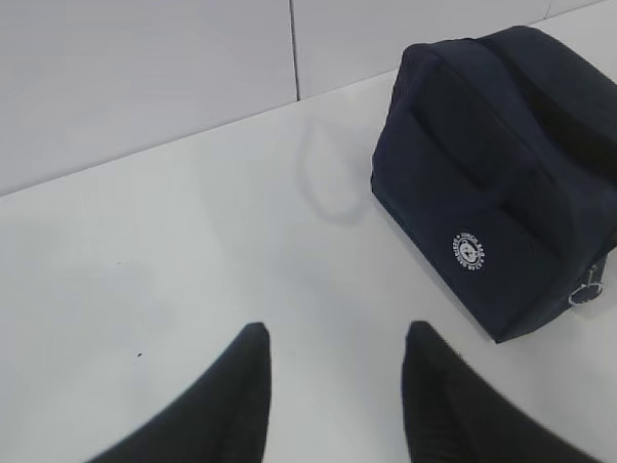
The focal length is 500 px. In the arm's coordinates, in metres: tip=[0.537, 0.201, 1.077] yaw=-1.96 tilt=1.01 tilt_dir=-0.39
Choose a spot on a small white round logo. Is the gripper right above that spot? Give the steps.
Small white round logo: at (467, 249)
Going straight down, the gripper lands: below the image
Offset right in the image: about 0.117 m
Offset up in the image: about 0.196 m
Image right, in the arm's axes = (cos(yaw), sin(yaw)) = (cos(-1.96), sin(-1.96)) = (-0.379, -0.925)
Image up, in the arm's axes = (-sin(yaw), cos(yaw)) = (0.925, -0.379)
Move = offset right * image right + offset up * image up = 0.117 * (-0.379, -0.925) + 0.196 * (0.925, -0.379) = (0.137, -0.183) m
New position = tip + move = (0.537, 0.201) + (0.137, -0.183) = (0.674, 0.018) m
Distance to move = sqrt(0.137^2 + (-0.183)^2) = 0.229 m
Lined up (within 0.02 m)? 0.229 >= 0.02, so no
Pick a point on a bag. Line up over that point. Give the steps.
Bag: at (516, 157)
Going straight down, the gripper lands: below the image
Offset right in the image: about 0.126 m
Offset up in the image: about 0.200 m
Image right, in the arm's axes = (cos(yaw), sin(yaw)) = (cos(-1.96), sin(-1.96)) = (-0.379, -0.925)
Image up, in the arm's axes = (-sin(yaw), cos(yaw)) = (0.925, -0.379)
Move = offset right * image right + offset up * image up = 0.126 * (-0.379, -0.925) + 0.200 * (0.925, -0.379) = (0.137, -0.192) m
New position = tip + move = (0.537, 0.201) + (0.137, -0.192) = (0.674, 0.009) m
Distance to move = sqrt(0.137^2 + (-0.192)^2) = 0.236 m
Lined up before the move (within 0.02 m)? 0.236 >= 0.02, so no
